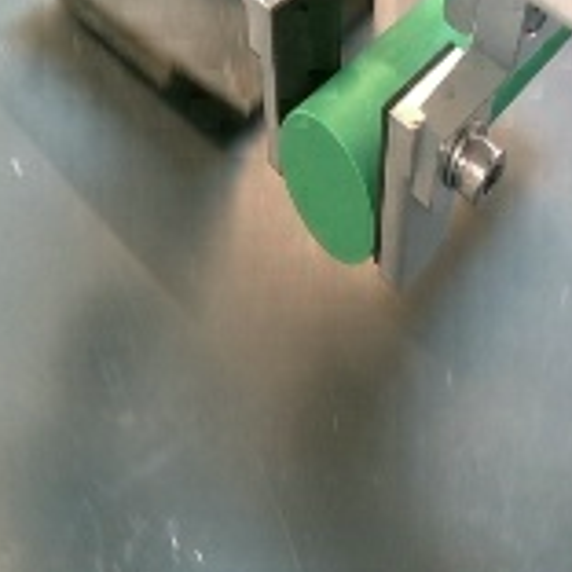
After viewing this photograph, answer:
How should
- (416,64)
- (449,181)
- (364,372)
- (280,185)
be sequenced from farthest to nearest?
(280,185) > (364,372) > (416,64) > (449,181)

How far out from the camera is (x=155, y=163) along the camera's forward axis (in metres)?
0.21

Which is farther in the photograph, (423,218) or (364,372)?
(364,372)

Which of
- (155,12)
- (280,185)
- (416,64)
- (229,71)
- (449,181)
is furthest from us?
(155,12)

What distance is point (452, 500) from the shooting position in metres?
0.14

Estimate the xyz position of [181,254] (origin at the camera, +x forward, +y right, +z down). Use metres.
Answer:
(0.192, -0.034, -0.008)

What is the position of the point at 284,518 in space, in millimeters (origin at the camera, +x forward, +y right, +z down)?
(146, 0, 45)

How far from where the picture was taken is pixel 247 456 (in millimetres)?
156

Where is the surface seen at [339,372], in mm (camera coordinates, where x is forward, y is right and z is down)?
(165, 16, 19)

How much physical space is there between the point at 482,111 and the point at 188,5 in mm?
172

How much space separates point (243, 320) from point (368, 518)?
0.196ft

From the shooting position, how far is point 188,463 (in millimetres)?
156

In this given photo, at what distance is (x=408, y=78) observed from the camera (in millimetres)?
141

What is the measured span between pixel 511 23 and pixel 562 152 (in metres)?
0.12

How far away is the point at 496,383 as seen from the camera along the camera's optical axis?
0.520ft

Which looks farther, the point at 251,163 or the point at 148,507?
the point at 251,163

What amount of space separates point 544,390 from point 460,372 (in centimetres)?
2.4

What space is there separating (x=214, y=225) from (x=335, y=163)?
0.07 m

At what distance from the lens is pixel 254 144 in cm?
21.4

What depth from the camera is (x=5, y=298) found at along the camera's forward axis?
190 millimetres

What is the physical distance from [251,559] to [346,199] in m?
0.07

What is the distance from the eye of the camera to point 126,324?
7.11 inches
